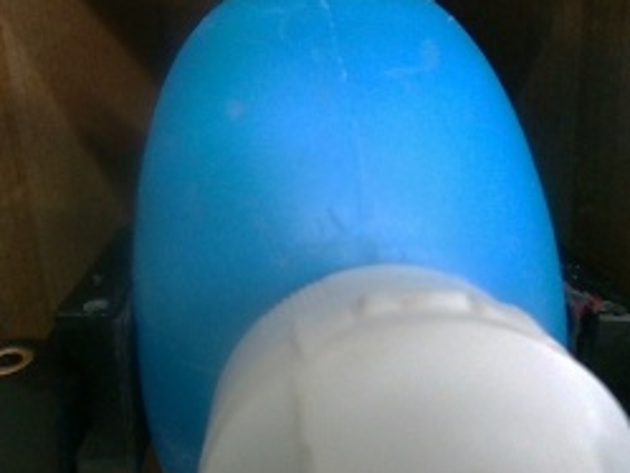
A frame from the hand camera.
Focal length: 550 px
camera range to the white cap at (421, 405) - 2.1 in
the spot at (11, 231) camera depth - 3.7 in
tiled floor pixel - no tiled floor in this image
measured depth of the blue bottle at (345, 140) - 3.0 in
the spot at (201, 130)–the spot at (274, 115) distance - 0.4 in
